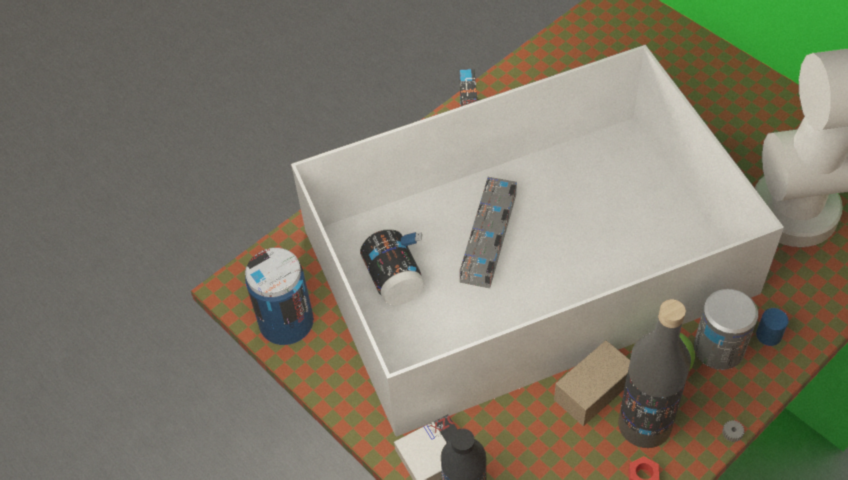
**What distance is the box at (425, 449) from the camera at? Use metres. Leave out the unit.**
1.59

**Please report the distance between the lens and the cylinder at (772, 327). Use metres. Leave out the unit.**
1.66

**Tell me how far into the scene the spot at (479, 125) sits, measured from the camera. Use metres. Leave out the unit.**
1.82

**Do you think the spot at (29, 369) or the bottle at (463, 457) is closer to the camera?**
bottle at (463, 457)

